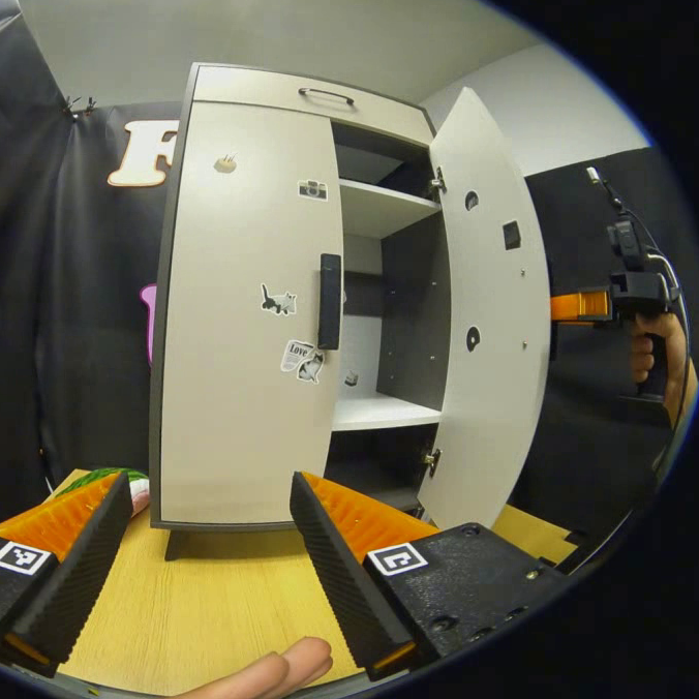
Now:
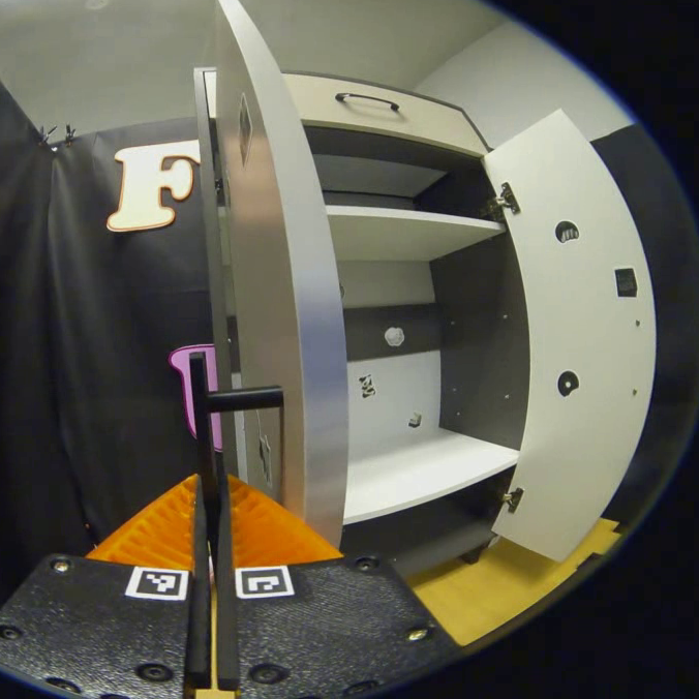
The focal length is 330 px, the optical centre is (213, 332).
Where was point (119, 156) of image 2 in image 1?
[128, 127]
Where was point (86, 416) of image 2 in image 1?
[60, 340]
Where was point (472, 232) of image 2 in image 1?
[409, 207]
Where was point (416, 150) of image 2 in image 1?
[369, 138]
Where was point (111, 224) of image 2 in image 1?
[111, 180]
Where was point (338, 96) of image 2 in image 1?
[300, 90]
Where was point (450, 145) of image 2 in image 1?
[396, 134]
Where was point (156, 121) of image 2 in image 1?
[165, 101]
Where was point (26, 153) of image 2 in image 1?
[51, 116]
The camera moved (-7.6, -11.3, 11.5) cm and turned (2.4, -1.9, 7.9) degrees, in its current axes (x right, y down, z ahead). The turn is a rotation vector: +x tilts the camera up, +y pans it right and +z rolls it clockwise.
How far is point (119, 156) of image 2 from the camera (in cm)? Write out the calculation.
In image 1: (128, 127)
Lens distortion: too large to triangulate
Estimated depth ≈ 74.6 cm
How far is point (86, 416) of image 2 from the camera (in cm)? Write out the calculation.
In image 1: (60, 340)
Lens distortion: too large to triangulate
Estimated depth ≈ 73.6 cm
